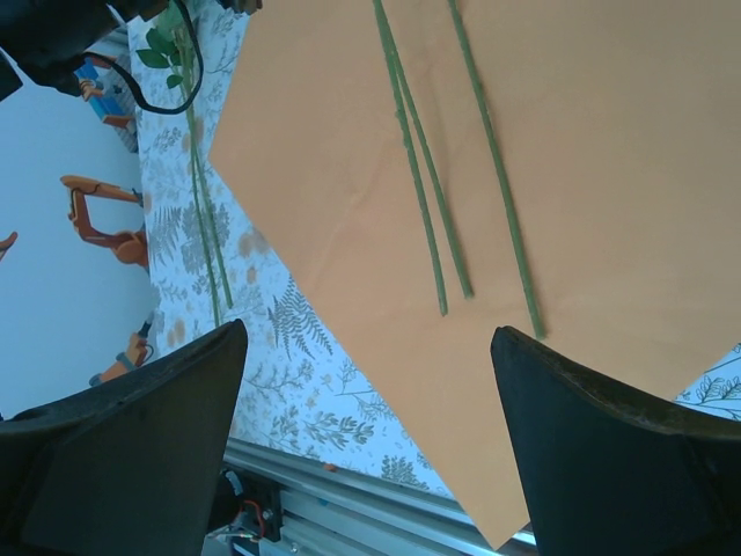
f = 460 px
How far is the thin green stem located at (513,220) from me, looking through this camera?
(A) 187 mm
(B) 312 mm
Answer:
(B)
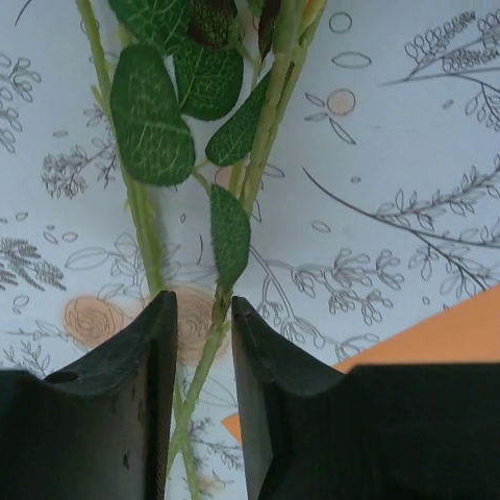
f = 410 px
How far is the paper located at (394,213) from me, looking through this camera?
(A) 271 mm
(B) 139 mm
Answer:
(B)
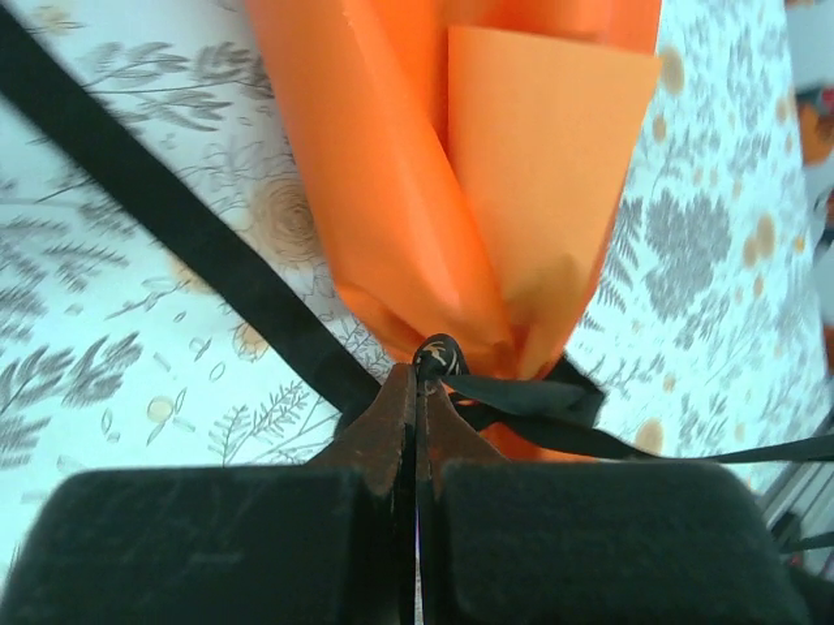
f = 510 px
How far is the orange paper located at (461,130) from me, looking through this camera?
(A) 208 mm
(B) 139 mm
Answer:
(A)
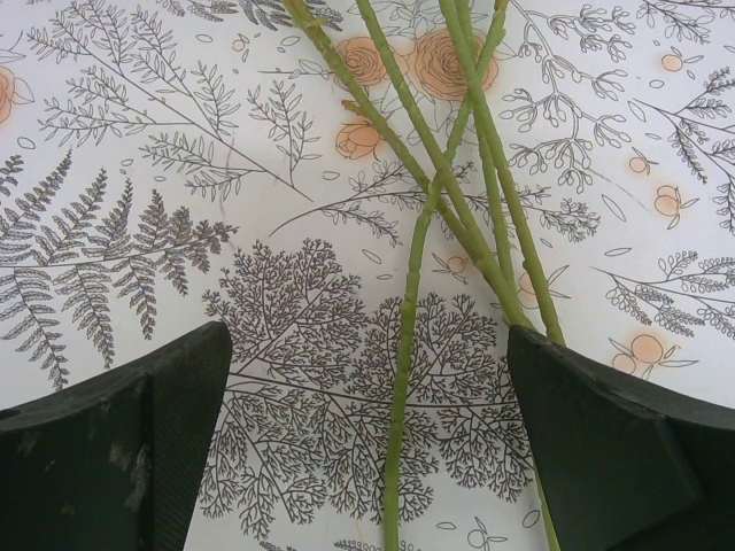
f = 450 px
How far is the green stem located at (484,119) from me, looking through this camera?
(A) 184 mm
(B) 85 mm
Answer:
(A)
